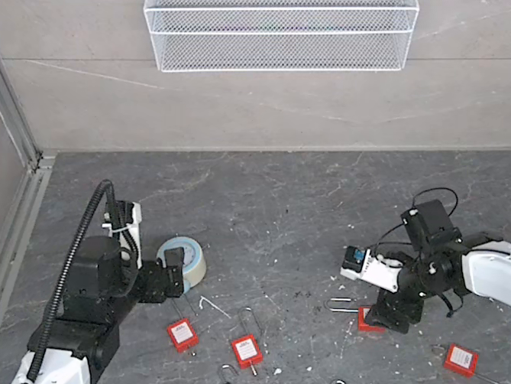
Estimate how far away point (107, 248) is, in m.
0.647
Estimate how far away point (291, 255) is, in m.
1.065
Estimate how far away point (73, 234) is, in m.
1.096
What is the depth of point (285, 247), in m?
1.077
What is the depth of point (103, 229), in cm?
73.5
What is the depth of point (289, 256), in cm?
106.2
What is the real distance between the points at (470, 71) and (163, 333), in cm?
77.2
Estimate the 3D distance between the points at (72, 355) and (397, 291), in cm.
49.1
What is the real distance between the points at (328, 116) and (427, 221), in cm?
48.1
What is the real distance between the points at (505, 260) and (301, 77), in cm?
60.9
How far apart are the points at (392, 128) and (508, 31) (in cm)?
30.0
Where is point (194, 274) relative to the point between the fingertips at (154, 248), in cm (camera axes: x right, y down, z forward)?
4.3, 5.7, 12.8
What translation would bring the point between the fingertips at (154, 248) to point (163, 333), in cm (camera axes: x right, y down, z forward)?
-0.5, 15.3, 9.9
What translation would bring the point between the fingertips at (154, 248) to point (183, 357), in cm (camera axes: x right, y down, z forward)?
3.3, 18.8, 7.4
